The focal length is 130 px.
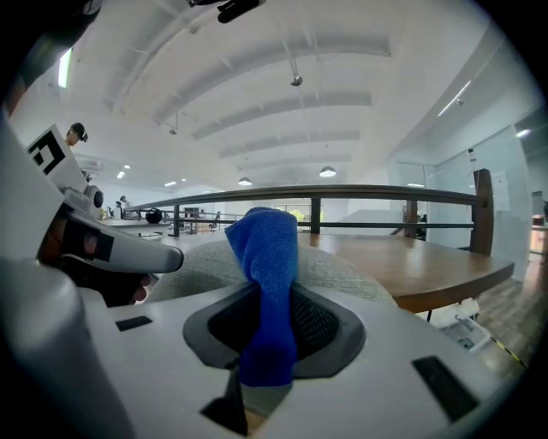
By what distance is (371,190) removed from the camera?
64.2 centimetres

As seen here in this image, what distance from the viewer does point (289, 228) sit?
0.10 metres

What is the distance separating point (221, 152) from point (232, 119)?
1.89 meters

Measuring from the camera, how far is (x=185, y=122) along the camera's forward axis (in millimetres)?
2855

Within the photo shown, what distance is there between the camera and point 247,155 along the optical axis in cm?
504.6

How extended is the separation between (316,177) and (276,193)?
20.450 ft

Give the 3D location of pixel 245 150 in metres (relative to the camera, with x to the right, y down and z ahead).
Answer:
(-1.167, -2.691, 4.725)

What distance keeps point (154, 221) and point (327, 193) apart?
153.3cm

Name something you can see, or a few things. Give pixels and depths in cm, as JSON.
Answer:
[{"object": "cloth", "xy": [271, 256], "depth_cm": 9.6}]

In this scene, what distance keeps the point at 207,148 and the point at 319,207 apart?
5.41 metres

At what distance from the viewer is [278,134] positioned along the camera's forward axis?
3.92m

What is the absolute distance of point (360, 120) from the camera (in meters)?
2.76

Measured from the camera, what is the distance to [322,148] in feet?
14.14

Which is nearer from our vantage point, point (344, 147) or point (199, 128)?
point (199, 128)

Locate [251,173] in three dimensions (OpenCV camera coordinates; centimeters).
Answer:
(-120.9, -231.0, 641.4)

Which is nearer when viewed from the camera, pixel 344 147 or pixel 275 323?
pixel 275 323

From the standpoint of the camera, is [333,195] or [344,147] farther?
[344,147]

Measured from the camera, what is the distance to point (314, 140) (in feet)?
13.14
